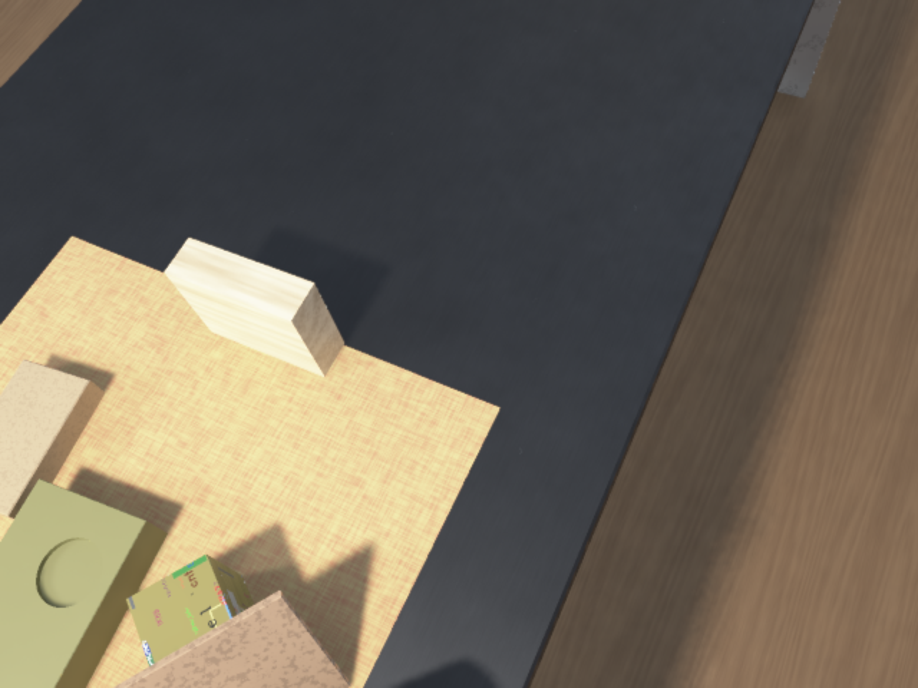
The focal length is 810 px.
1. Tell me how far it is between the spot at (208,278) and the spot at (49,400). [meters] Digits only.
0.145
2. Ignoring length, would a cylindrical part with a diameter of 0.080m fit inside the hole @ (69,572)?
no
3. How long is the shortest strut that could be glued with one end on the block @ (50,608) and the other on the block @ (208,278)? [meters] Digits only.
0.133
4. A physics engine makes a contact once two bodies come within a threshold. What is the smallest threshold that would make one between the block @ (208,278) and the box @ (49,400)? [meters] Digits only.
0.082
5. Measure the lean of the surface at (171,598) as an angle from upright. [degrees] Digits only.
90
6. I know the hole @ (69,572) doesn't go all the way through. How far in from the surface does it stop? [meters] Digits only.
0.004
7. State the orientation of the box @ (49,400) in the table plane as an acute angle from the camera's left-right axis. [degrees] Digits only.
70
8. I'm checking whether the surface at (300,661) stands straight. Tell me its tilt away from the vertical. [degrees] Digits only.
29
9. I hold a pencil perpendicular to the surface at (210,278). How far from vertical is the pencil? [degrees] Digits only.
0
